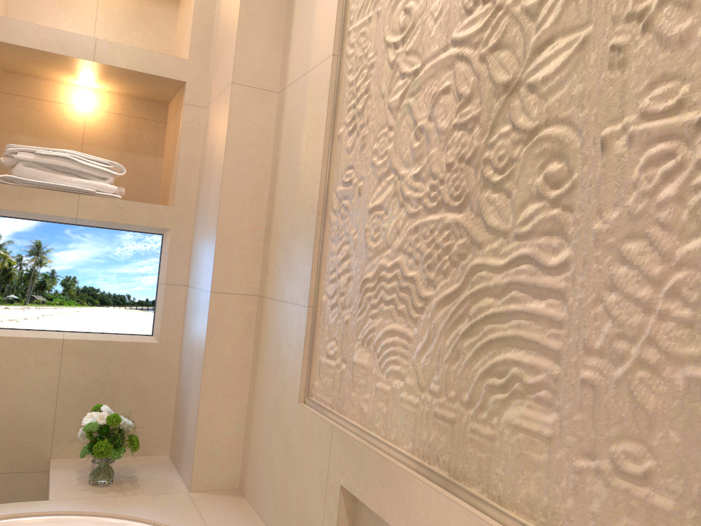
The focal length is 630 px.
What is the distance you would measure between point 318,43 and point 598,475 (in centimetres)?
132

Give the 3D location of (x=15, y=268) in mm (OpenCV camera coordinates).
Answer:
(-1076, 18, 2011)

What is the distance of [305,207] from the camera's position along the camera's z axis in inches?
65.0

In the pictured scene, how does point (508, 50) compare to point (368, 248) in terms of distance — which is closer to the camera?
point (508, 50)

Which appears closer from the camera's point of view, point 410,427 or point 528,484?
point 528,484

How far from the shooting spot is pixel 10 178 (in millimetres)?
2016

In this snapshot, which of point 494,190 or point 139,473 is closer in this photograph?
point 494,190

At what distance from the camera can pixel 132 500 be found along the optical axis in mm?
1765

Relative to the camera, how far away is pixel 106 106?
2.45 meters

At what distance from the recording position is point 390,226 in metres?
1.27

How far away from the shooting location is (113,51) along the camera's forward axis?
211 centimetres

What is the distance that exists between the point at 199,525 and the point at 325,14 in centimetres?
138

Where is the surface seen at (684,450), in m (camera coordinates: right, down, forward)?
(0.35, 0.19, 0.65)

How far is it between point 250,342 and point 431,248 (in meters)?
0.97

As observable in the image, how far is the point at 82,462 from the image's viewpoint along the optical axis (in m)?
2.04

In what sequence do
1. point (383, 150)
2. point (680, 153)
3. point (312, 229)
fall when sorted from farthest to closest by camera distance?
point (312, 229), point (383, 150), point (680, 153)

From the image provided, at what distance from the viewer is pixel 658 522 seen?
2.19 ft

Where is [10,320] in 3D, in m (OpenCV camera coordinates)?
(-1.09, 0.19, 2.01)

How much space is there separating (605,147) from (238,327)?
1365mm

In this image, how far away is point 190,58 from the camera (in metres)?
2.21

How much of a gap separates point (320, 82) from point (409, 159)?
0.52 metres

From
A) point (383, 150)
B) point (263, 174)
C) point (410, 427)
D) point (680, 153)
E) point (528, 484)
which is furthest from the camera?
point (263, 174)

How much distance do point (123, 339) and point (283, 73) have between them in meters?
1.04
